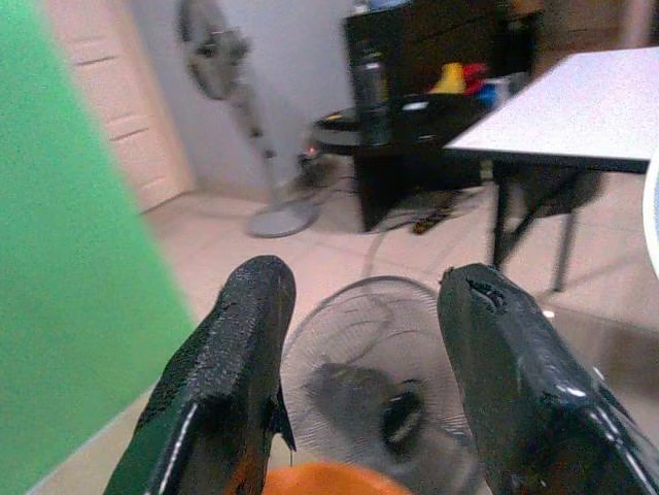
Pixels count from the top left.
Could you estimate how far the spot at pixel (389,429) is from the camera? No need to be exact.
Its depth is about 63cm.
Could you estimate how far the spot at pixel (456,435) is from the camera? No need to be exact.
Its depth is about 73cm.
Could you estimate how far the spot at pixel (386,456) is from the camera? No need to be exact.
Its depth is about 62cm.
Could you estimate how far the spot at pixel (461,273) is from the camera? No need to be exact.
Its depth is about 9cm.
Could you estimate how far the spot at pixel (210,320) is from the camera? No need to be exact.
Its depth is about 7cm.
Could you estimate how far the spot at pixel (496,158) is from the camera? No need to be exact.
Its depth is about 59cm.
